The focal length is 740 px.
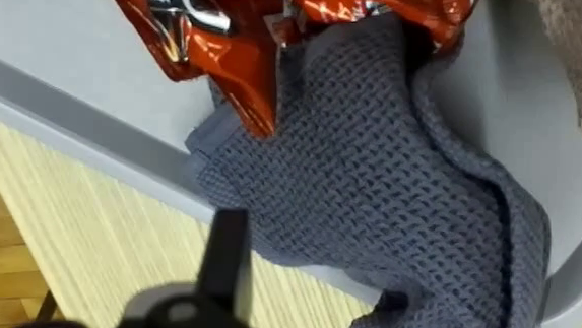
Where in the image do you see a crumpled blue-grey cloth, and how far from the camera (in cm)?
[385, 190], 24.2 cm

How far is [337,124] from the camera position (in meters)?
0.25

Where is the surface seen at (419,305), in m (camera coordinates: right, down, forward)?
(0.048, 0.052, 0.273)

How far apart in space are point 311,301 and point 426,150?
0.531 feet

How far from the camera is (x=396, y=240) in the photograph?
0.24 metres

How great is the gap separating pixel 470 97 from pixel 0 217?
1214 mm

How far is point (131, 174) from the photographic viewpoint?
33.9cm

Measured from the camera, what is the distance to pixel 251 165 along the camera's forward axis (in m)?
0.29

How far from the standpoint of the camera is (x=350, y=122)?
248 mm

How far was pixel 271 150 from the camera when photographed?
28.1cm

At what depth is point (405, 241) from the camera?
0.24 meters

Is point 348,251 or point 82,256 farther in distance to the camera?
point 82,256

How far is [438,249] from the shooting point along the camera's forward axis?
240 millimetres

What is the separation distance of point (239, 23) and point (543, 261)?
0.431ft

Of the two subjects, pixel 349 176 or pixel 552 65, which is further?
pixel 552 65

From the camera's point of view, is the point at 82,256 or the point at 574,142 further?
the point at 82,256

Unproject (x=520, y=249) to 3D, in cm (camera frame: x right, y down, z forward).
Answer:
(7.4, 2.7, 23.7)

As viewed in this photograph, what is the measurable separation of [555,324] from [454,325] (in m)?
0.08
